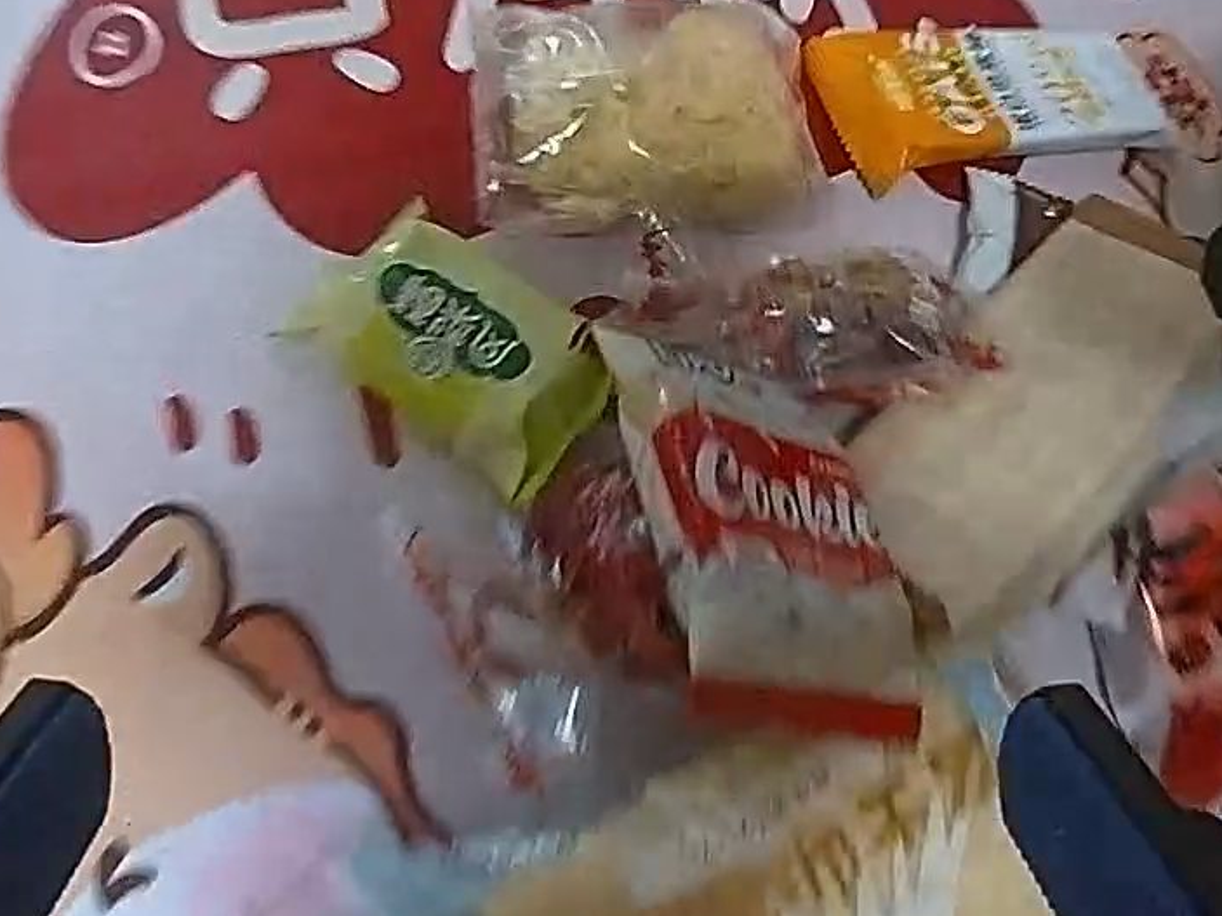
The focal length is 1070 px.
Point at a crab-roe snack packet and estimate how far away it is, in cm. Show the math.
Pixel: (426, 322)
Opposite edges: (348, 262), (577, 435)
Size in the image = √((577 − 348)² + (435 − 262)²) = 287 px
Physical size ≈ 6.4 cm
Depth = focal length × physical size / size in the image = 1070 × 6.4 / 287 = 23.9 cm
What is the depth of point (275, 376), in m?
0.240
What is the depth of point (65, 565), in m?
0.216
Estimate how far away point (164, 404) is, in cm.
23.4
